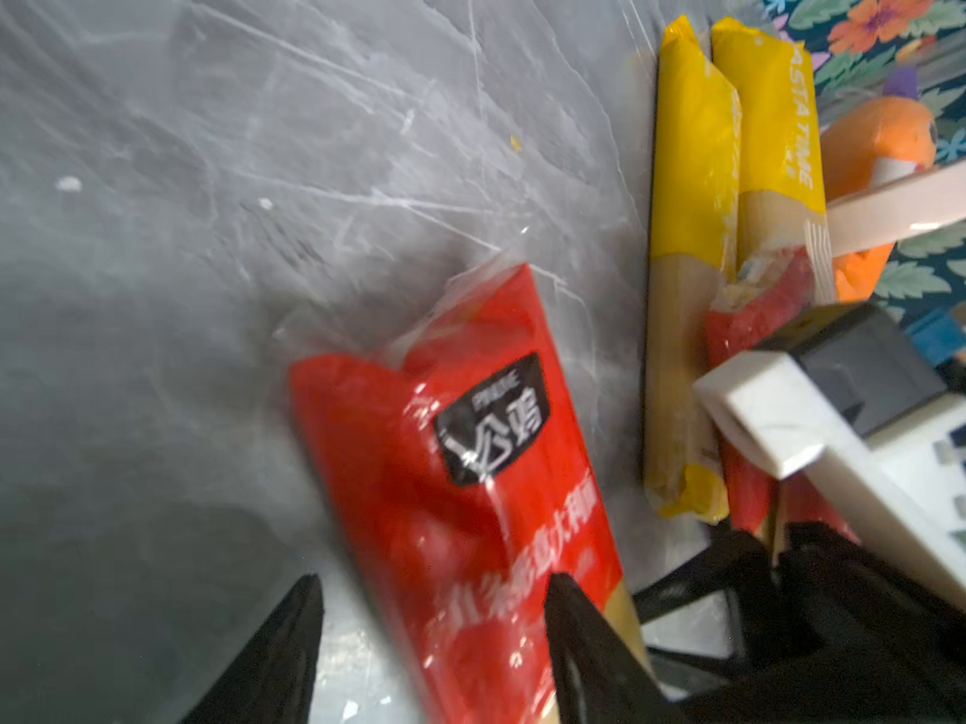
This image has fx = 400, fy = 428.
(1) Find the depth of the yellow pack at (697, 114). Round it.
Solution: I'd say 10 in.
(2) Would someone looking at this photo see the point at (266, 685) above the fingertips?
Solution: No.
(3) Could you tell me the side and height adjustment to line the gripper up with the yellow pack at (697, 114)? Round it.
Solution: Roughly 6 in right and 4 in up.
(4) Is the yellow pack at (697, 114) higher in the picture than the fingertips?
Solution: Yes.
